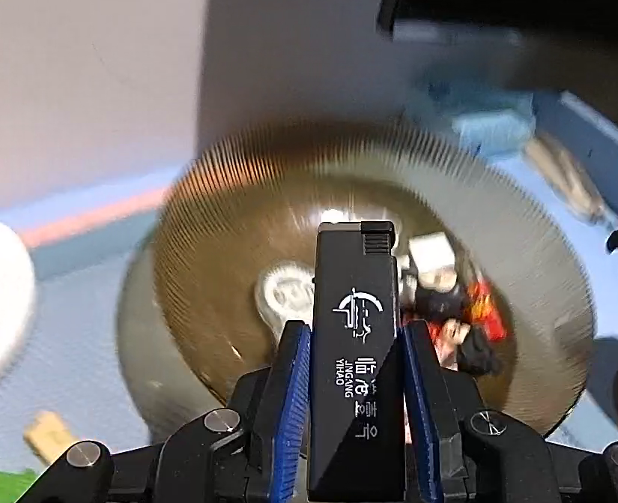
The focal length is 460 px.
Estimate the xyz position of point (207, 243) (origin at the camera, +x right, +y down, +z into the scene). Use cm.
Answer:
(-6.4, -0.5, 28.4)

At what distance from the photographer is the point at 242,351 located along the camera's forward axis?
256 mm

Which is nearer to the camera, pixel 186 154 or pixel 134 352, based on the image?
pixel 134 352

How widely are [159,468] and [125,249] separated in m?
0.266

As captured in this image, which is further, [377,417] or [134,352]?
[134,352]

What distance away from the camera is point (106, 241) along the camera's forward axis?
31.1 centimetres

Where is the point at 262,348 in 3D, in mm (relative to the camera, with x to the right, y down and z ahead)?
(-28, 57, 268)

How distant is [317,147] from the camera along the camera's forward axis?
343mm

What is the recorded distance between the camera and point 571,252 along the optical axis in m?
0.280

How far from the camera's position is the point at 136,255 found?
308 millimetres

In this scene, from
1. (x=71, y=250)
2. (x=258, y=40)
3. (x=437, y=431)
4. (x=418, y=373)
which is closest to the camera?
(x=437, y=431)

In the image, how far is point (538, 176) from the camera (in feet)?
1.604

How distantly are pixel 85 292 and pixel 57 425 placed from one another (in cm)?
9.8

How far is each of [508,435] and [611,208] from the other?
528 mm

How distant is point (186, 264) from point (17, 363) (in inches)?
5.12

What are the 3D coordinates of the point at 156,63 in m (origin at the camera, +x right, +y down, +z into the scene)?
(-0.119, -0.140, 0.317)

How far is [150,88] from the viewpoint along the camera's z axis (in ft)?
1.084

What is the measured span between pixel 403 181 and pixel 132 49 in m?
0.240

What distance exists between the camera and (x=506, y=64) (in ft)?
1.770

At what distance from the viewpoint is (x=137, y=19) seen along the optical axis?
284mm

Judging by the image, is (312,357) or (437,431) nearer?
(437,431)

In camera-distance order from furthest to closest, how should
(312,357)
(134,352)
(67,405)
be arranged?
1. (134,352)
2. (67,405)
3. (312,357)
